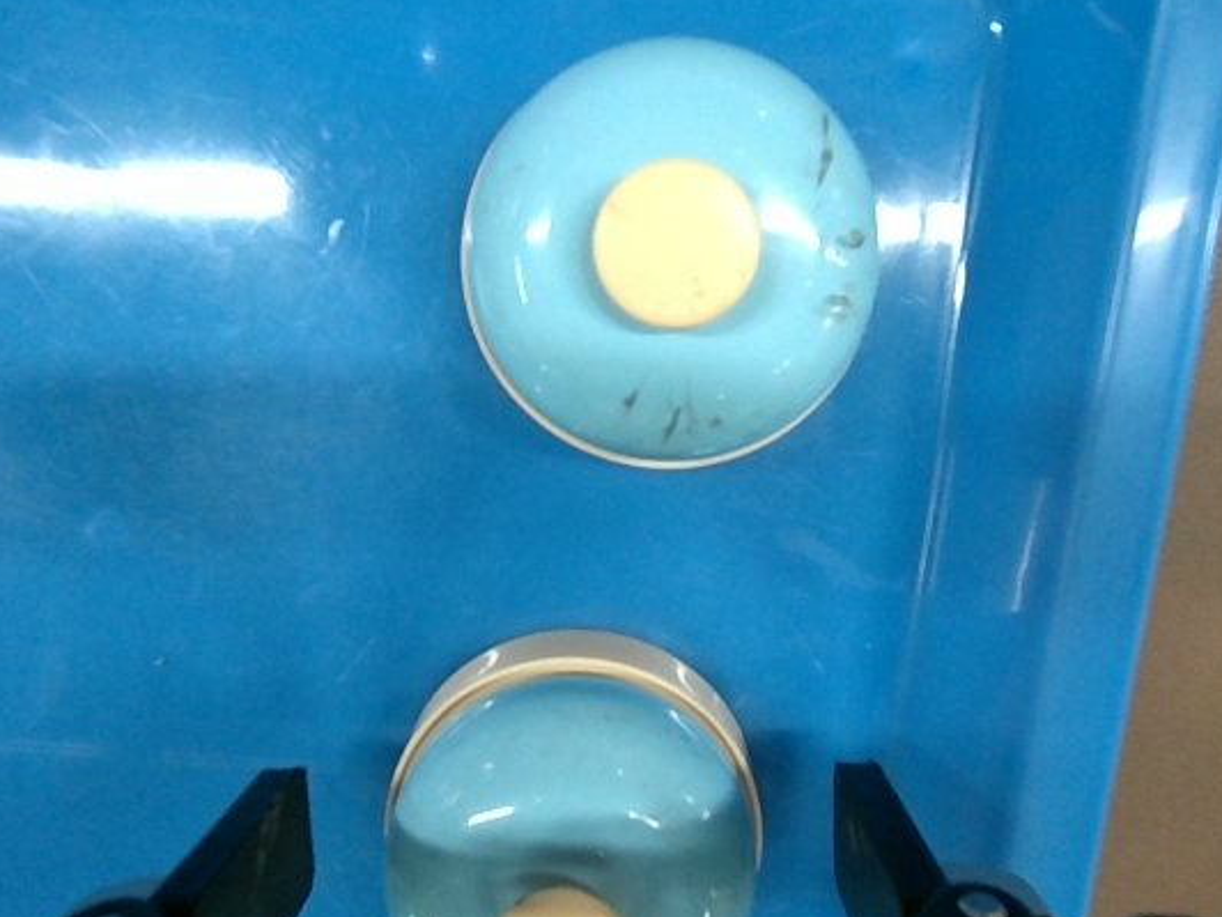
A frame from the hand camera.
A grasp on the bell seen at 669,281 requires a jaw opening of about six centimetres.
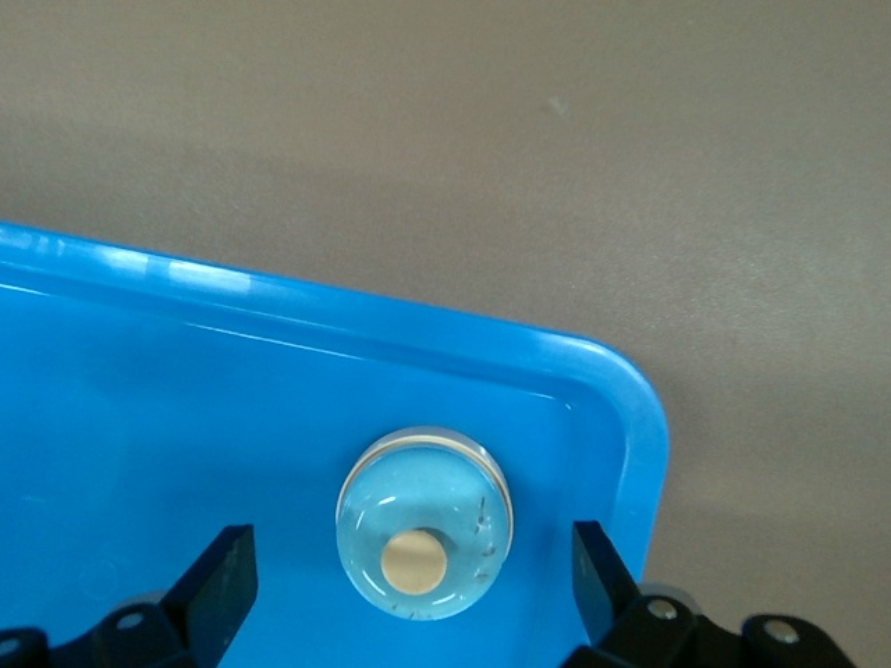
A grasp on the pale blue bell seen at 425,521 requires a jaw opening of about six centimetres.
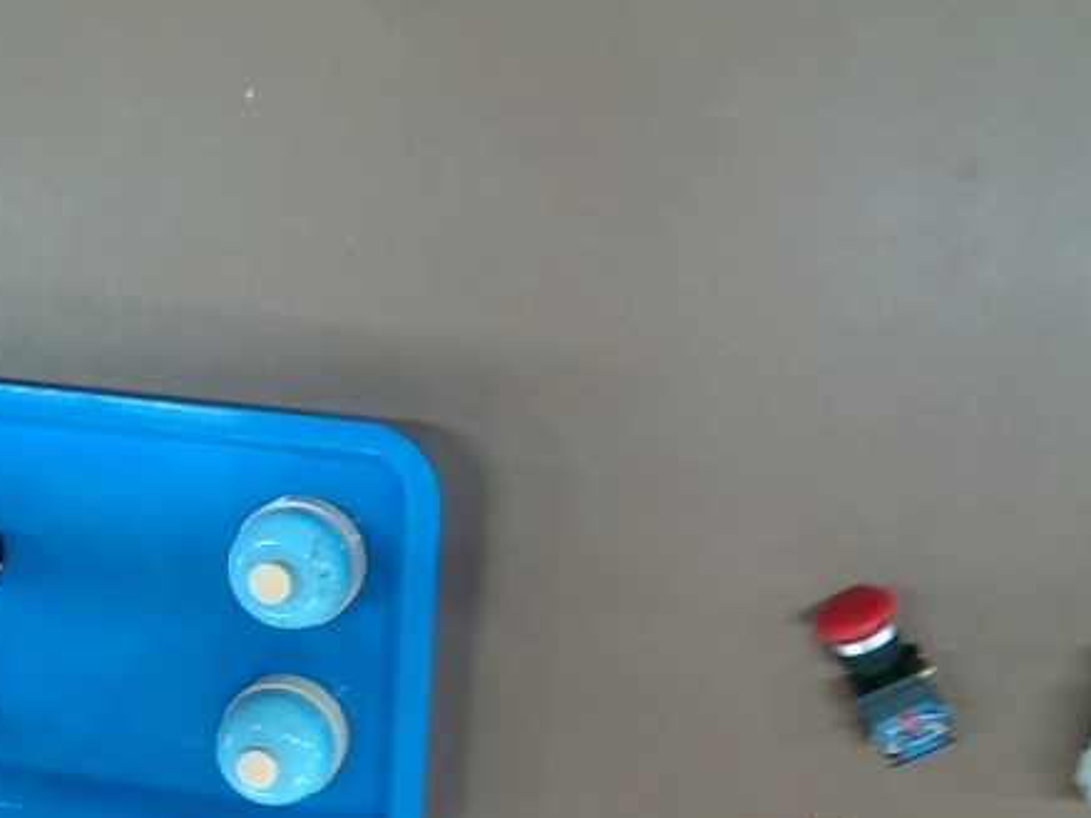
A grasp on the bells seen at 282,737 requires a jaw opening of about six centimetres.
